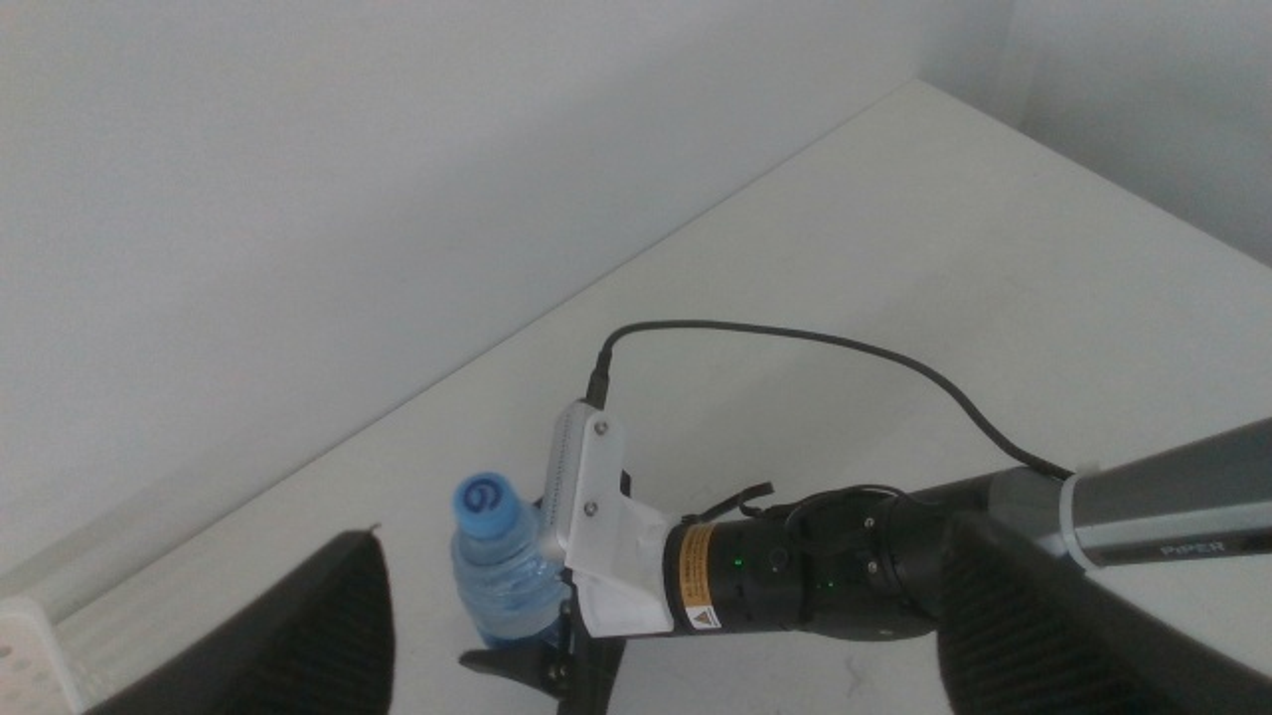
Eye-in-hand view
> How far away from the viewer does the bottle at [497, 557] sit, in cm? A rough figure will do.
~44 cm.
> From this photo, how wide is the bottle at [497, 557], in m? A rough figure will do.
~0.04 m.
